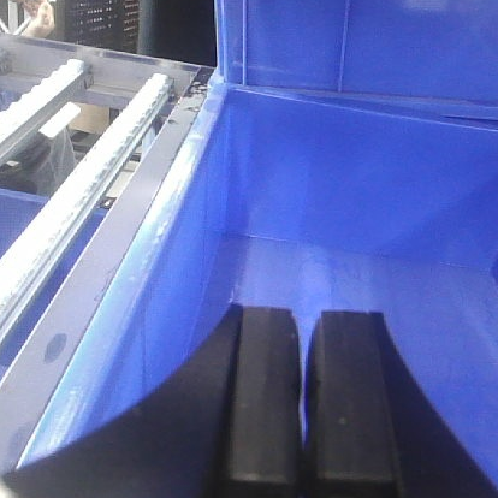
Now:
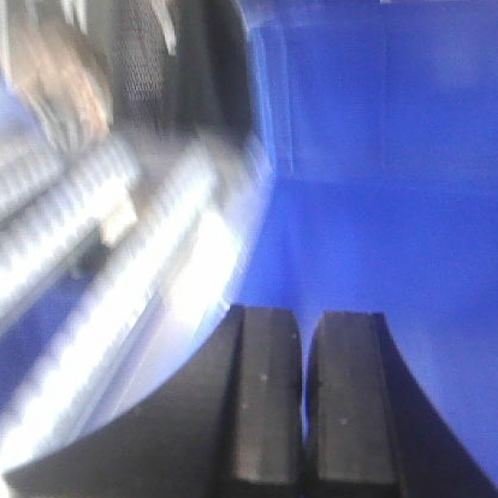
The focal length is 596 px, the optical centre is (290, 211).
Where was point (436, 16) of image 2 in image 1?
out of view
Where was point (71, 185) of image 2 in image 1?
[9, 75]
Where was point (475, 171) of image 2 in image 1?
[433, 101]
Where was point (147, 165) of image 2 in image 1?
[93, 63]
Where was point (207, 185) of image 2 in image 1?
[156, 93]
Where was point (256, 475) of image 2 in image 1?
moved
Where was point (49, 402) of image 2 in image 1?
out of view
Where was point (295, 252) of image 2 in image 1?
[242, 170]
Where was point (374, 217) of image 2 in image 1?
[326, 140]
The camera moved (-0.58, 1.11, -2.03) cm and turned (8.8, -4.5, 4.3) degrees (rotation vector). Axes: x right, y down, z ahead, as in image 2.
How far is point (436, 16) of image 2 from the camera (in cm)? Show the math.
Match in image 1: out of view, so can't triangulate
Depth by eye ≈ 58.0 cm
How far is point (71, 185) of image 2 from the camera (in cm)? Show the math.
Match in image 1: (9, 75)
Lens distortion: small
Without the rotation = (9, 75) rotated by (-8.8, 4.5, -4.3) degrees = (64, 190)
Parallax in x = 64 - 71 = -7 px, too small to triangulate
Depth by eye ≈ 114.4 cm
